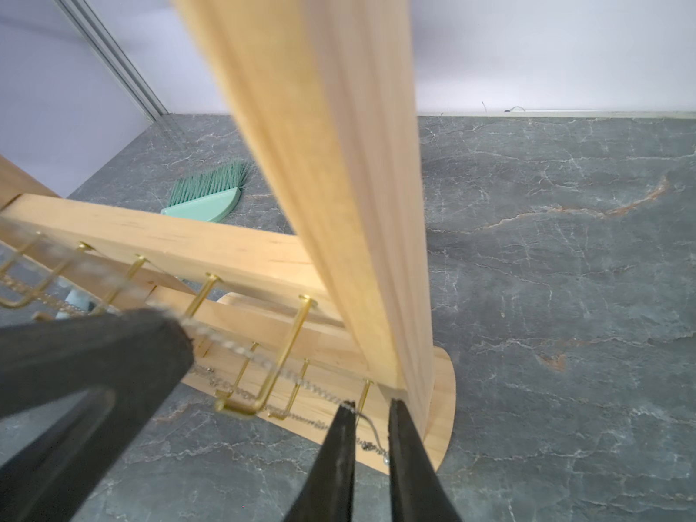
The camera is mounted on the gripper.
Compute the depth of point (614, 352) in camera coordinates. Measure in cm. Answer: About 20.6 centimetres.
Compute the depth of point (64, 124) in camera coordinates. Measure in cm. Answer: About 58.9 centimetres.
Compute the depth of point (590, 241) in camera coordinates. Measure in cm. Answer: About 25.5 centimetres.
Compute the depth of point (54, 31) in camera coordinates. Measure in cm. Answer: About 55.7 centimetres.
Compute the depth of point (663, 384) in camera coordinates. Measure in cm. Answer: About 18.8 centimetres.
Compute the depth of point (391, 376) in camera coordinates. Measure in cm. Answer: About 9.7 centimetres.
